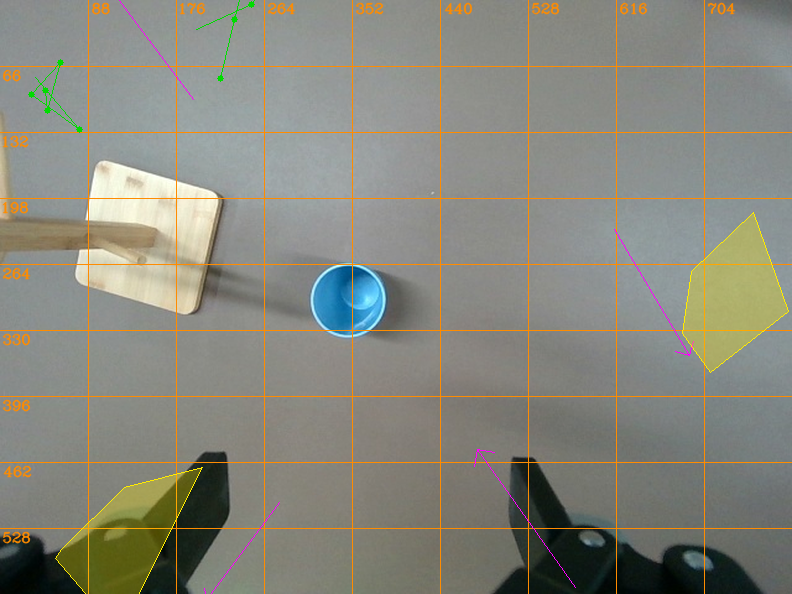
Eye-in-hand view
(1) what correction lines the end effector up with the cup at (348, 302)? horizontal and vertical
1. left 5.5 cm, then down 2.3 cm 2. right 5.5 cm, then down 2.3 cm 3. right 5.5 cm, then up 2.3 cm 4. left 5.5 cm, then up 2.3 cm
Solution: 4. left 5.5 cm, then up 2.3 cm
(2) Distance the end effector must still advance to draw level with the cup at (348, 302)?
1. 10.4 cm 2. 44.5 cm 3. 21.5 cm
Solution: 2. 44.5 cm
